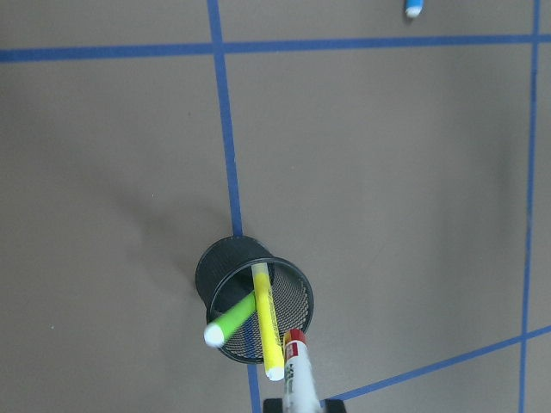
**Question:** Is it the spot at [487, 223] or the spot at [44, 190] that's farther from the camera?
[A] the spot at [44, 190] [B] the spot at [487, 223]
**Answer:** [B] the spot at [487, 223]

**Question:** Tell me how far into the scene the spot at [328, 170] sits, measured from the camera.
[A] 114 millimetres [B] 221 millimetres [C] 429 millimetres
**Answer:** [C] 429 millimetres

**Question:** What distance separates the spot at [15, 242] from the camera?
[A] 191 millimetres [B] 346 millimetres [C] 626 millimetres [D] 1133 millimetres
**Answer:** [B] 346 millimetres

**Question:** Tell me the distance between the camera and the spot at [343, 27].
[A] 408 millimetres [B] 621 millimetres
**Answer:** [A] 408 millimetres

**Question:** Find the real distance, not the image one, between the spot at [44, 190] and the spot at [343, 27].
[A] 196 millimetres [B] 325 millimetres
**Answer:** [B] 325 millimetres

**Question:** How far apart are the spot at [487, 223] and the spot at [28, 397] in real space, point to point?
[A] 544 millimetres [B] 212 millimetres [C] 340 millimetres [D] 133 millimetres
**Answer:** [A] 544 millimetres

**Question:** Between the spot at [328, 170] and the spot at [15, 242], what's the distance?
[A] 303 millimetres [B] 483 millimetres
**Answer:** [A] 303 millimetres

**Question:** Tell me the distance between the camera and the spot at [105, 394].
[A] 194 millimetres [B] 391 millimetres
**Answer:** [B] 391 millimetres

